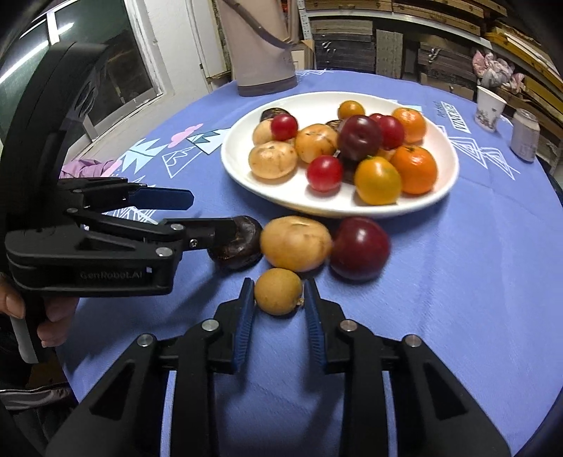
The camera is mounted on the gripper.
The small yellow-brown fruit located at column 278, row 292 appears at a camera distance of 114 mm.
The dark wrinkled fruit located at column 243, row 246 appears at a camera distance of 147 mm.
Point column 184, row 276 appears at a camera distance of 161 mm.
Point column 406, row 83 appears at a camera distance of 415 mm.
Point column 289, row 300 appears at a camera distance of 115 mm.
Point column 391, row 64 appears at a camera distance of 874 mm.
